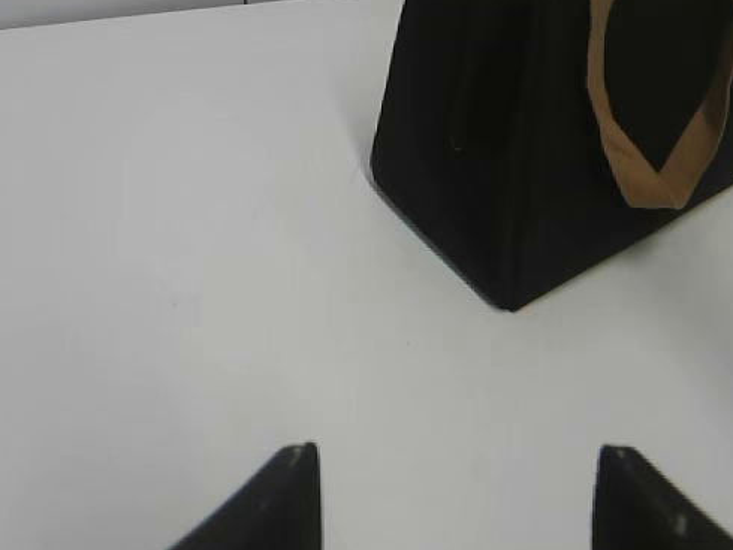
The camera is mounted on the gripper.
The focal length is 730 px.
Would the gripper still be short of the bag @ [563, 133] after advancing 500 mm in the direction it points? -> No.
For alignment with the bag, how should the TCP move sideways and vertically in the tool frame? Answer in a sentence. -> Lining up the fingers on the bag means moving them 60 mm right and 19 mm up.
